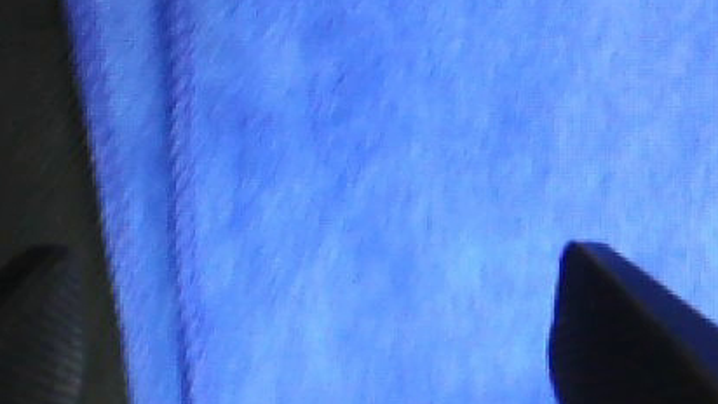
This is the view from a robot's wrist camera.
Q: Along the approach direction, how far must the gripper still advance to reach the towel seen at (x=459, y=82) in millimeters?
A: 89
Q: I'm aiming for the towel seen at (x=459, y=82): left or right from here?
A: right
